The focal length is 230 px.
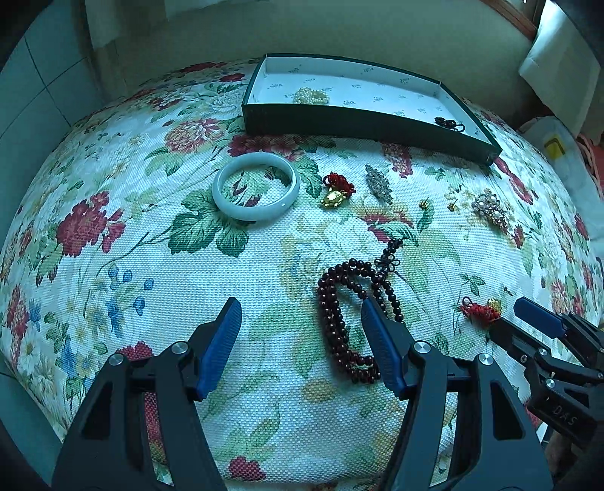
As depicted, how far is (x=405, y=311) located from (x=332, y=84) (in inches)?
12.99

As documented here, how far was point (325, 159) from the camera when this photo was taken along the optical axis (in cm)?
20.2

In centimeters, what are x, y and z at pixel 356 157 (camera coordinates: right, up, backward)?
(5.2, 8.2, -20.7)

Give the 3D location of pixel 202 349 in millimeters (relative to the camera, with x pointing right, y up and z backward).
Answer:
(-38, -40, -76)

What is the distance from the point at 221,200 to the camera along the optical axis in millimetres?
161

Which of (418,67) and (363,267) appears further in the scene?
(418,67)

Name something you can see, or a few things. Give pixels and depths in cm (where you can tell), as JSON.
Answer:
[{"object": "pale green jade bangle", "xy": [257, 189]}, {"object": "dark red bead necklace", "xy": [337, 314]}, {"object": "floral cloth-covered table", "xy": [113, 264], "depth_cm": 13.9}]

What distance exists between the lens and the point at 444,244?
0.167 metres

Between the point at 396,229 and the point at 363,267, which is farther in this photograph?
the point at 396,229

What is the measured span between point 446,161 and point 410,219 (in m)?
0.123

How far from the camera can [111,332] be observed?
0.114 m

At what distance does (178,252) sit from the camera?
14.9 centimetres

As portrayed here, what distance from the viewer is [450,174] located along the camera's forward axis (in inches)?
8.36

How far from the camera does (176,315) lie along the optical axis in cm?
12.8

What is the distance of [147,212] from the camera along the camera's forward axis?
0.164 m

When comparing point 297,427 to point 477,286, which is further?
point 477,286

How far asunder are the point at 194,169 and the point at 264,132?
78mm

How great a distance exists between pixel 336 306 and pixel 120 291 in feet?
0.501
